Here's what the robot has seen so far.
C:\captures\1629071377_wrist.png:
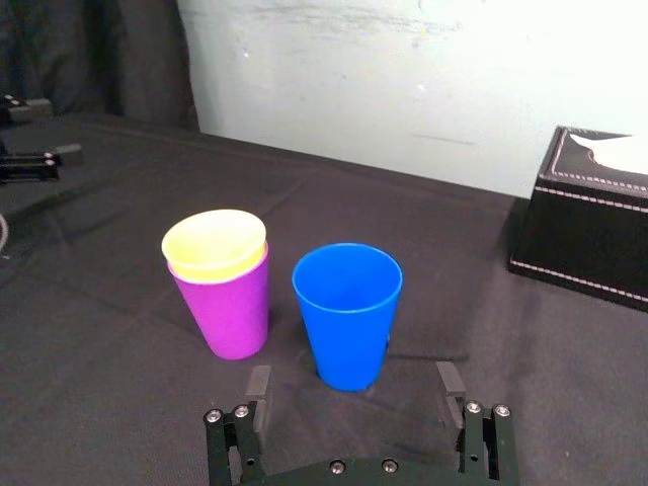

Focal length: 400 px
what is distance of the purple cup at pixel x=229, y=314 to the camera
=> 9.9 inches
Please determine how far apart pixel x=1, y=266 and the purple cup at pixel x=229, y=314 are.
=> 11.5 inches
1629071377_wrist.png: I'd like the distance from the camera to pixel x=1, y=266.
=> 15.2 inches
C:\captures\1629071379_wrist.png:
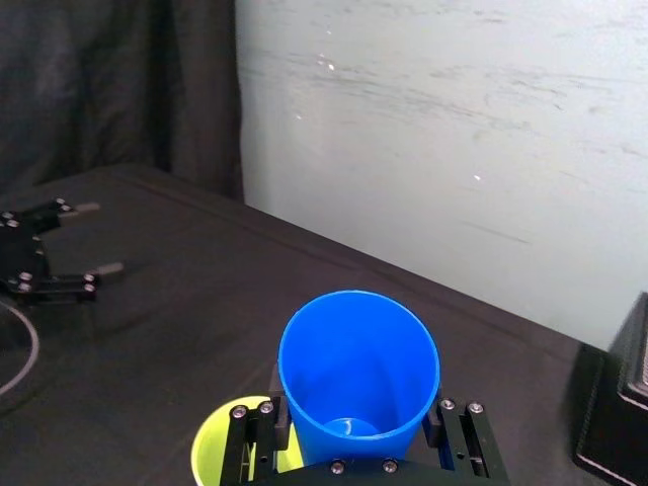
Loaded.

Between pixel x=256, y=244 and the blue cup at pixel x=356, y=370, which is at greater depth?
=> Pixel x=256, y=244
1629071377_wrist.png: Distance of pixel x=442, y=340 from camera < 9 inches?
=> No
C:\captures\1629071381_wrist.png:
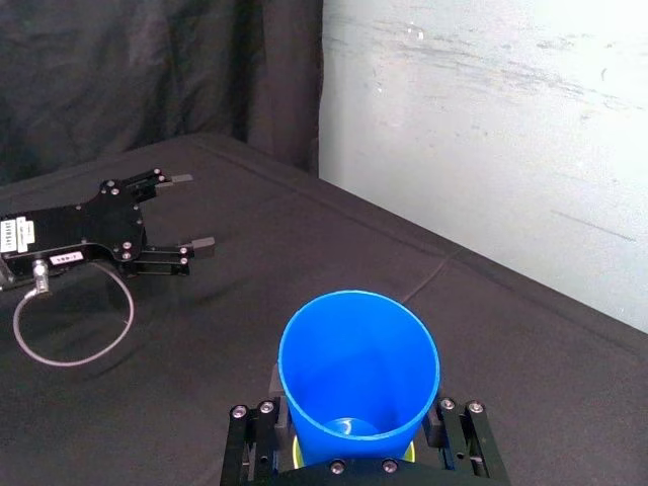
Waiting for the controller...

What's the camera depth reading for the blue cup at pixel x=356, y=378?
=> 7.3 inches
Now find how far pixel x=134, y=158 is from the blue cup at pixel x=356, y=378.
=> 26.7 inches
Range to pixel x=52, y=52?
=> 24.0 inches
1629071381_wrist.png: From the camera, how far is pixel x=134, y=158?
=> 28.1 inches
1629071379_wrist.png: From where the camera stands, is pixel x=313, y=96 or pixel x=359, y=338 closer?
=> Pixel x=359, y=338
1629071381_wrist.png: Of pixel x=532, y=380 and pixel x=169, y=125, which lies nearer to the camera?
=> Pixel x=532, y=380
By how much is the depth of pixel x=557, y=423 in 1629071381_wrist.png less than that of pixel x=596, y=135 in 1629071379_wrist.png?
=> 9.2 inches
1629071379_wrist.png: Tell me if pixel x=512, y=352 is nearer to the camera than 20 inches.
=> Yes
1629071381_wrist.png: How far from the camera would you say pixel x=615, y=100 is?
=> 21.4 inches
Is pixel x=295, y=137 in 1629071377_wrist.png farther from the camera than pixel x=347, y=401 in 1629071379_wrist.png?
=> Yes
